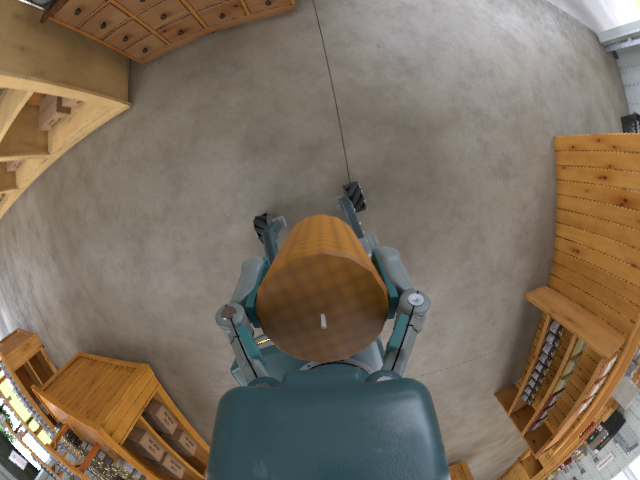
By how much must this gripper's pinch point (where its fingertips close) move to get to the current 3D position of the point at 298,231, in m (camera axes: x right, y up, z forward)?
(-0.012, 0.020, 0.010)

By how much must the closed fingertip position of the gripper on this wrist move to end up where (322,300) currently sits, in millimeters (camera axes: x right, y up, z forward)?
(1, -7, -29)

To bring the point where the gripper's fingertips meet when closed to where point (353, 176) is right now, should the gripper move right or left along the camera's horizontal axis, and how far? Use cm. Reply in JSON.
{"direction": "right", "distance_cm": 15.8}

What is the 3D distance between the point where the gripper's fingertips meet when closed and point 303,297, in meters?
0.030

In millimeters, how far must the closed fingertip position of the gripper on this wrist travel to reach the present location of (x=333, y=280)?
31

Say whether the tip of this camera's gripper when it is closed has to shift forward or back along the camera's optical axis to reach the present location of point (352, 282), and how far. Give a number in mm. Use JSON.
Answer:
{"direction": "back", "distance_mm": 31}

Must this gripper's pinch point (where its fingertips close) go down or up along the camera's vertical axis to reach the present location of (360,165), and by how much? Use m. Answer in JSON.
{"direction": "up", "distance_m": 0.368}

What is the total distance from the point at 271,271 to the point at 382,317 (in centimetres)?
4.7

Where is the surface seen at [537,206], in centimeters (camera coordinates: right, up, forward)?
(142.1, 21.9, 113.8)

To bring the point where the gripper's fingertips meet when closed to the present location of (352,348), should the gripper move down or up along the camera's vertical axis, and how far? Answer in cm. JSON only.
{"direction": "down", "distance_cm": 3.0}

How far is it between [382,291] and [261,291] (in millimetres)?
46

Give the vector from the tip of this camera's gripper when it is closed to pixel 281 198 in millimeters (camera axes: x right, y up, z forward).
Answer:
(-185, 214, 1028)

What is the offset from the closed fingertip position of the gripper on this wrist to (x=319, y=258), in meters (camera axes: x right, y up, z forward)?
(-0.001, 0.009, -0.033)

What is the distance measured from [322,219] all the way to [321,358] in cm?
8.0

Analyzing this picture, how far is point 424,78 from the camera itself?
38.78 inches

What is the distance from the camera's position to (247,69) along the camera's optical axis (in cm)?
98.1

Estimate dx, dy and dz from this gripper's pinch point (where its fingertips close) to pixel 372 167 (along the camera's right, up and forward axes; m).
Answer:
(0.249, 0.361, 0.990)

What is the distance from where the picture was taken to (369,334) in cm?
9.4

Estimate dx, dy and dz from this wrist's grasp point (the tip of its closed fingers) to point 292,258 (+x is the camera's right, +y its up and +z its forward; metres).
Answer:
(-0.010, 0.009, -0.033)

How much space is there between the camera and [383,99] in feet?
3.357
